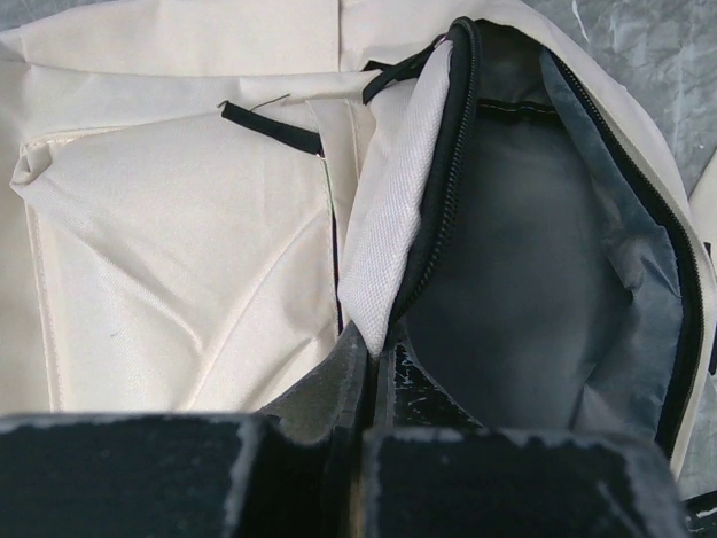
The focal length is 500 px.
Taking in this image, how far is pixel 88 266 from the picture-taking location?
0.30 meters

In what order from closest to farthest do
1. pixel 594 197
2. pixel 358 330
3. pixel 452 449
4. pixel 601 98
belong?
1. pixel 452 449
2. pixel 358 330
3. pixel 601 98
4. pixel 594 197

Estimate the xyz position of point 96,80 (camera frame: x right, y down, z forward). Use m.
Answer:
(-0.150, -0.108, 0.298)

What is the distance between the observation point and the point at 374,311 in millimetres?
128

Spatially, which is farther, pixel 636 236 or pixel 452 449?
pixel 636 236

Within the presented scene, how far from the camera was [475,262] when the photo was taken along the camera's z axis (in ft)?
0.92

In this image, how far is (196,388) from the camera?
285 millimetres

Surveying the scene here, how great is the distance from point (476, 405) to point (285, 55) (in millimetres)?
231

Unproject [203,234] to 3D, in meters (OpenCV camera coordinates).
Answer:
(-0.085, -0.019, 0.283)

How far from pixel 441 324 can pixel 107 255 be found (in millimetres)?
193

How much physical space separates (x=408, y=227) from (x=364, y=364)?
45 millimetres

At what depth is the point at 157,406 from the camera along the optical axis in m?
0.29

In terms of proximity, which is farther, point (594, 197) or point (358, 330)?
point (594, 197)

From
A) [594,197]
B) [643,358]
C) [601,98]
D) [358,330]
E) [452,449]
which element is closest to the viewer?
[452,449]

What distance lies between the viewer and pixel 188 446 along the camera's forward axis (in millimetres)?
34

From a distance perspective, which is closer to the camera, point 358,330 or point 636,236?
point 358,330

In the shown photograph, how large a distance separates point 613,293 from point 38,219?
33.2 centimetres

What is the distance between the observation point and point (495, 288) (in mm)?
276

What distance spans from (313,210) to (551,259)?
134 millimetres

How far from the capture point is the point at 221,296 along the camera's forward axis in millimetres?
282

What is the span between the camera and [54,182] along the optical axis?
11.71 inches

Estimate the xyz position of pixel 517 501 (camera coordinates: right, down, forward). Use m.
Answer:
(0.010, 0.015, 0.030)

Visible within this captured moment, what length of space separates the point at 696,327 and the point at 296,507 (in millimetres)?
227
